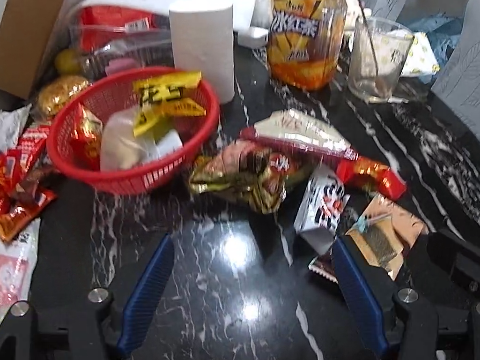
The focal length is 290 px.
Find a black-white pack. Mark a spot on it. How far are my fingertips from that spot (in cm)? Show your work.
Where the fingertips would meet: pixel (249, 238), depth ≈ 13.1 cm
Black-white pack: pixel (319, 206), depth ≈ 22.0 cm
Ahead = object depth - fingertip depth = 22.0 - 13.1 = 8.9 cm
Right of the fingertips ≈ 5.5 cm
Down from the fingertips ≈ -0.1 cm
Straight-line distance = √(ahead² + right² + down²) = √(8.9² + 5.5² + (-0.1)²) = 10.5 cm
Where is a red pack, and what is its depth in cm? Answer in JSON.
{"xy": [373, 175], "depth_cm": 25.7}
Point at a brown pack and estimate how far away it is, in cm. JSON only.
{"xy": [384, 237], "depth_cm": 21.1}
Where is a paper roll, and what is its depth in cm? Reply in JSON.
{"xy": [202, 48], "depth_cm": 30.7}
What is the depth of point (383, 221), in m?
0.221
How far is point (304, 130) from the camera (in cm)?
23.9
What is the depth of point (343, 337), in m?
0.176
